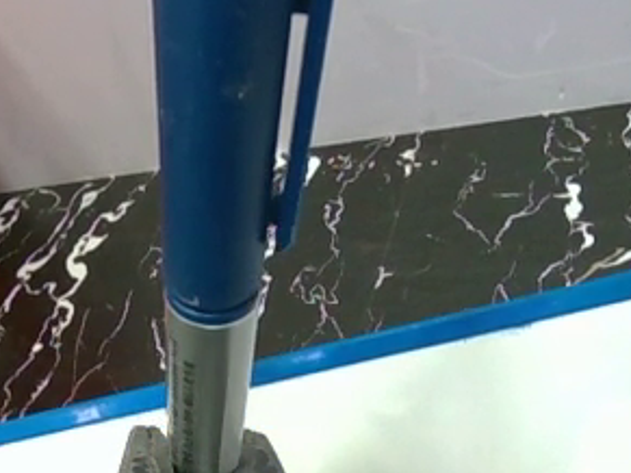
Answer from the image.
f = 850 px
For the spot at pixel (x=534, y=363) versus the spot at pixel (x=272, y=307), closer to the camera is the spot at pixel (x=534, y=363).
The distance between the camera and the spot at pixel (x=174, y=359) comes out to 3.8 inches.
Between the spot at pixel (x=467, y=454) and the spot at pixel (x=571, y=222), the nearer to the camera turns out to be the spot at pixel (x=467, y=454).
